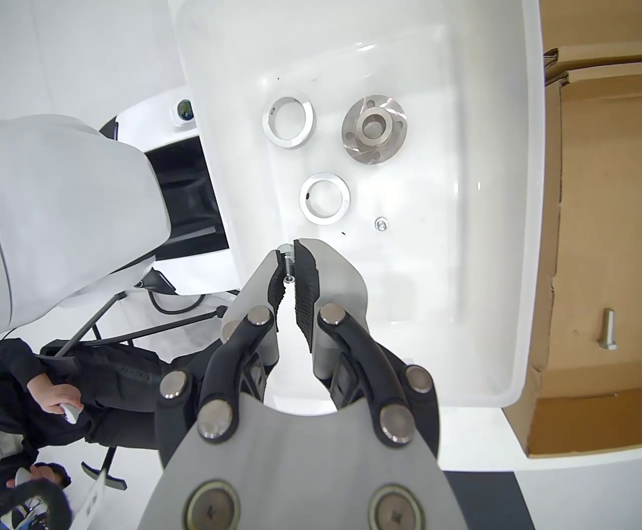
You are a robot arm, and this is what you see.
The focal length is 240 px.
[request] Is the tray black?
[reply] No, the tray is white.
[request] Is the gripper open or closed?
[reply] It is nearly closed, with a small metal piece between its fingers.
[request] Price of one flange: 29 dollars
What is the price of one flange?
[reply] 29 dollars
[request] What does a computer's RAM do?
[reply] It temporarily holds the data and programs the computer is currently using.
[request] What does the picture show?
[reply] A robot gripper reaches over a white tray holding metal rings and a flanged metal part, with a cardboard box to the right and a seated person at the lower left.
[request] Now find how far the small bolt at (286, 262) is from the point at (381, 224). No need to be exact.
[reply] 15 cm
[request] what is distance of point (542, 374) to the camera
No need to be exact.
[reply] 18 cm
